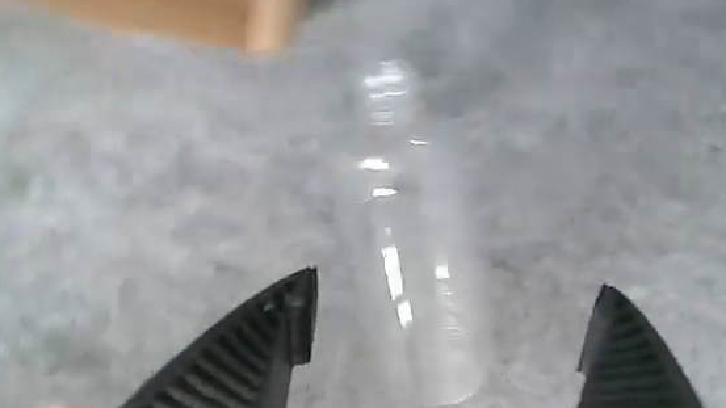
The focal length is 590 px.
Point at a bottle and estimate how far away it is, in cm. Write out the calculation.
Pixel: (403, 221)
Edges: (347, 246), (468, 223)
Apparent size = sqrt((468 - 347)^2 + (246 - 223)^2) = 123 px
Actual size: about 4.5 cm
Depth = focal length * actual size / apparent size = 590 * 4.5 / 123 = 21.6 cm
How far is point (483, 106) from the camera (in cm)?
19.6
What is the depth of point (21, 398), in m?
0.255
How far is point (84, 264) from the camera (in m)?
0.225
